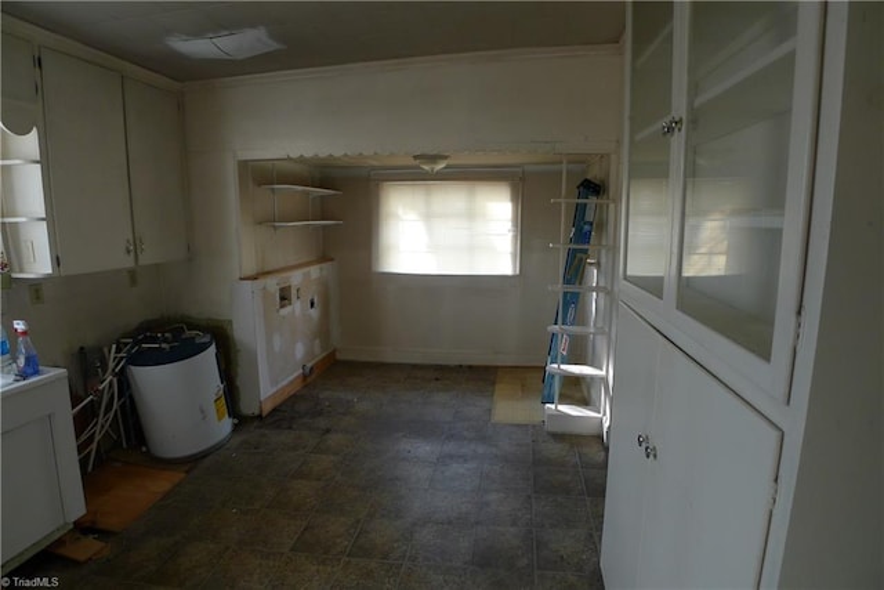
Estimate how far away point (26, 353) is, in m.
2.086
